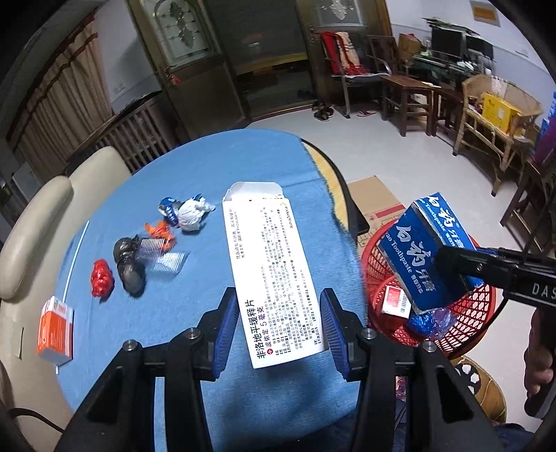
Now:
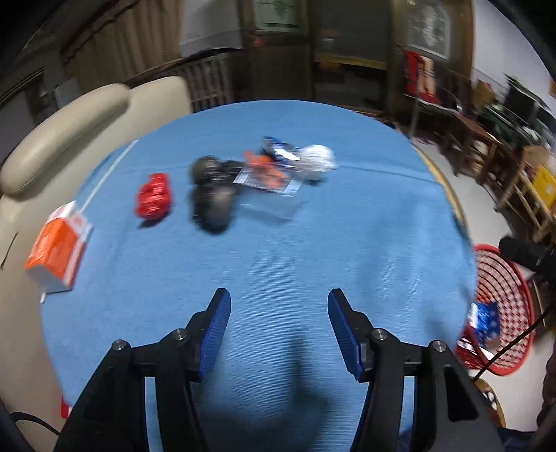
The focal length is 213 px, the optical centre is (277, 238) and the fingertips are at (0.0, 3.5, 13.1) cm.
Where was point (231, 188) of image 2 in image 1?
[133, 264]
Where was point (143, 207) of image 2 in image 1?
[95, 289]
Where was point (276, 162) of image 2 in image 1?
[168, 224]
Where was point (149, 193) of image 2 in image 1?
[96, 278]
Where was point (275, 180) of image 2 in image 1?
[166, 243]
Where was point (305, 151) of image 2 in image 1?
[182, 208]
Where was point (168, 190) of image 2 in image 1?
[106, 272]
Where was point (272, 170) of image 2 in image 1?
[165, 233]
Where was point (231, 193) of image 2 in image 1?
[133, 268]
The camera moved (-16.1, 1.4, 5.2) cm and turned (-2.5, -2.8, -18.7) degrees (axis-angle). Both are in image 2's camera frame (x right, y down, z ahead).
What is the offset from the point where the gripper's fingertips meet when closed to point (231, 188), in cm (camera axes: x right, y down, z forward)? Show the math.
Same point in image 1: (133, 264)
Lens distortion: too large to triangulate
Estimated depth ≈ 24.3 cm
Right of the camera ≈ -5.5 cm
Down from the camera ≈ -5.9 cm
From the fingertips = (right, down, depth) - fingertips = (-5.5, -5.9, 24.3) - (0.0, 3.5, 13.1) = (-5.5, -9.4, 11.2) cm
If I closed now, would that point be between the fingertips? no
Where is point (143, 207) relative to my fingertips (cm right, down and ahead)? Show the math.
Same point in image 1: (95, 289)
Lens distortion: too large to triangulate
Estimated depth ≈ 25.6 cm
Right of the camera ≈ -18.9 cm
Down from the camera ≈ -4.4 cm
From the fingertips = (right, down, depth) - fingertips = (-18.9, -4.4, 25.6) - (0.0, 3.5, 13.1) = (-18.9, -7.9, 12.5) cm
If I closed now, would that point be between the fingertips? no
